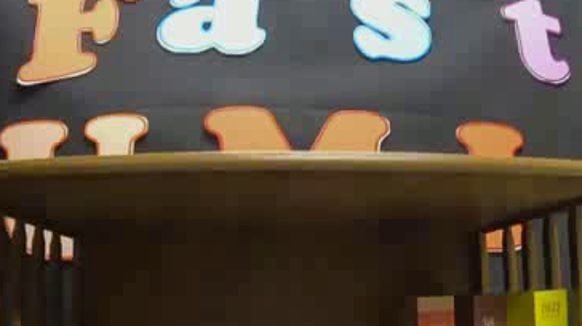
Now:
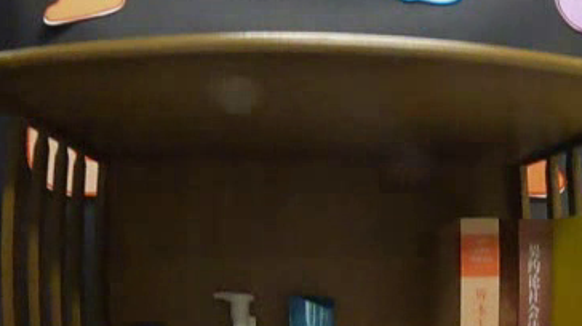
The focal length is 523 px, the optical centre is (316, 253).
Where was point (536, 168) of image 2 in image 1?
[494, 236]
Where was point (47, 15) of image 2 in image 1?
[20, 74]
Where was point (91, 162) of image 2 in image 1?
[67, 239]
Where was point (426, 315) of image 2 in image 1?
out of view
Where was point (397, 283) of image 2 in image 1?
out of view
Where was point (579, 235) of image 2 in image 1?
[530, 310]
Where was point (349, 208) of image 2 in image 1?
[314, 279]
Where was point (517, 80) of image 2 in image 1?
[466, 180]
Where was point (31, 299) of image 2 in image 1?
out of view
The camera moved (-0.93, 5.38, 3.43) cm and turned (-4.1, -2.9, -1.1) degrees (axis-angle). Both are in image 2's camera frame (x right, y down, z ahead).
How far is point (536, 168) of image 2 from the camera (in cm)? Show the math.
Match in image 1: (494, 236)
Lens distortion: too large to triangulate
Estimated depth ~ 62.3 cm
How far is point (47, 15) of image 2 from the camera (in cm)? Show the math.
Match in image 1: (20, 74)
Lens distortion: too large to triangulate
Estimated depth ~ 83.0 cm
